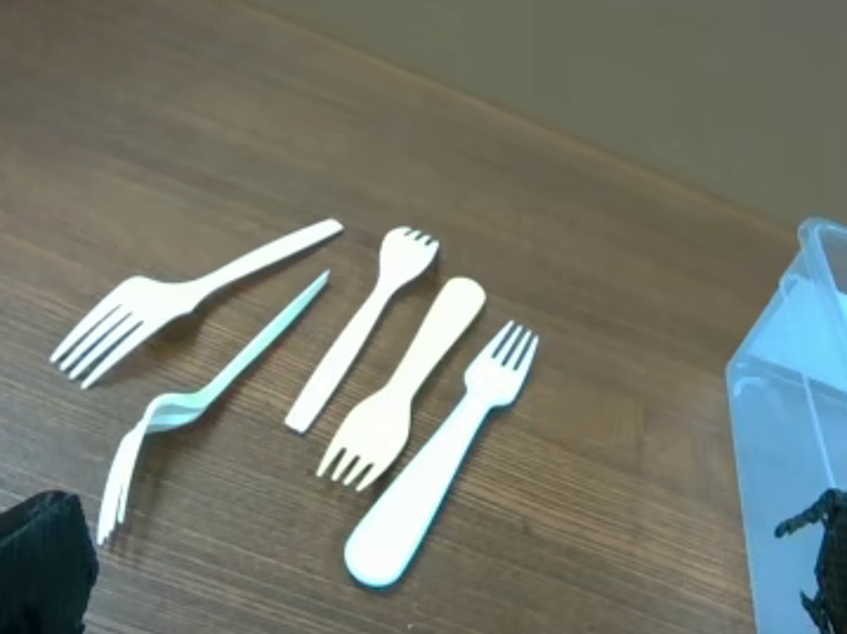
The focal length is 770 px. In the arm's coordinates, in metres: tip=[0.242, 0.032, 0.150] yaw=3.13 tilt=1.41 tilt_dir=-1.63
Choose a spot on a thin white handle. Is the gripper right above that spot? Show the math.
Thin white handle: pixel (388, 538)
Spot straight below the gripper: below the picture
Gap right in the picture ~ 0.030 m
Gap up in the picture ~ 0.108 m
Picture right, in the arm's axes = (cos(yaw), sin(yaw)) = (cos(3.13), sin(3.13)) = (-1.000, 0.012)
Picture up, in the arm's axes = (-sin(yaw), cos(yaw)) = (-0.012, -1.000)
Move = gap right * picture right + gap up * picture up = 0.030 * (-1.000, 0.012) + 0.108 * (-0.012, -1.000) = (-0.031, -0.108) m
Goal = tip + move = (0.242, 0.032) + (-0.031, -0.108) = (0.211, -0.076) m
Length of the move = sqrt((-0.031)**2 + (-0.108)**2) = 0.112 m
Lined up (within 0.02 m)? 0.112 >= 0.02, so no
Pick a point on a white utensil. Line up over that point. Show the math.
White utensil: pixel (406, 253)
Spot straight below the gripper: below the picture
Gap right in the picture ~ 0.024 m
Gap up in the picture ~ 0.278 m
Picture right, in the arm's axes = (cos(yaw), sin(yaw)) = (cos(3.13), sin(3.13)) = (-1.000, 0.012)
Picture up, in the arm's axes = (-sin(yaw), cos(yaw)) = (-0.012, -1.000)
Move = gap right * picture right + gap up * picture up = 0.024 * (-1.000, 0.012) + 0.278 * (-0.012, -1.000) = (-0.027, -0.278) m
Goal = tip + move = (0.242, 0.032) + (-0.027, -0.278) = (0.215, -0.246) m
Length of the move = sqrt((-0.027)**2 + (-0.278)**2) = 0.279 m
Lined up before moving (within 0.02 m)? 0.279 >= 0.02, so no
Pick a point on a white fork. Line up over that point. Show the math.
White fork: pixel (145, 302)
Spot straight below the gripper: below the picture
Gap right in the picture ~ -0.084 m
Gap up in the picture ~ 0.185 m
Picture right, in the arm's axes = (cos(yaw), sin(yaw)) = (cos(3.13), sin(3.13)) = (-1.000, 0.012)
Picture up, in the arm's axes = (-sin(yaw), cos(yaw)) = (-0.012, -1.000)
Move = gap right * picture right + gap up * picture up = -0.084 * (-1.000, 0.012) + 0.185 * (-0.012, -1.000) = (0.082, -0.186) m
Goal = tip + move = (0.242, 0.032) + (0.082, -0.186) = (0.324, -0.154) m
Length of the move = sqrt(0.082**2 + (-0.186)**2) = 0.203 m
Lined up before moving (within 0.02 m)? 0.203 >= 0.02, so no
